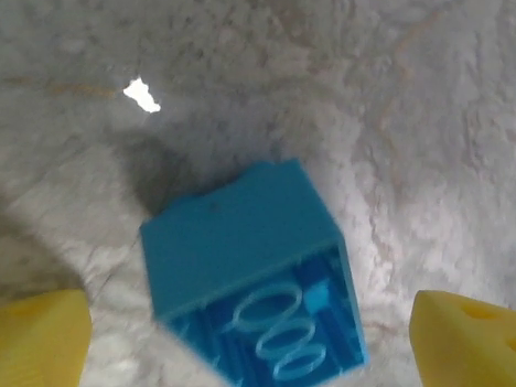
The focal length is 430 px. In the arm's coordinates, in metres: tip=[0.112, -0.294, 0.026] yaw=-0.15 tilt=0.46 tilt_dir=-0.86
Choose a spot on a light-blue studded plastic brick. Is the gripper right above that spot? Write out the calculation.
Light-blue studded plastic brick: pixel (249, 272)
Spot straight below the gripper: (249, 314)
Offset right in the image ≈ -0.004 m
Offset up in the image ≈ 0.031 m
Image right, in the arm's axes = (cos(yaw), sin(yaw)) = (cos(-0.15), sin(-0.15)) = (0.989, -0.149)
Image up, in the arm's axes = (-sin(yaw), cos(yaw)) = (0.149, 0.989)
Move = offset right × image right + offset up × image up = -0.004 × (0.989, -0.149) + 0.031 × (0.149, 0.989) = (0.001, 0.031) m
New position = tip + move = (0.112, -0.294) + (0.001, 0.031) = (0.113, -0.263) m
Distance to move = √(0.001² + 0.031²) = 0.031 m
Lined up (within 0.02 m)? 0.031 ≥ 0.02, so no
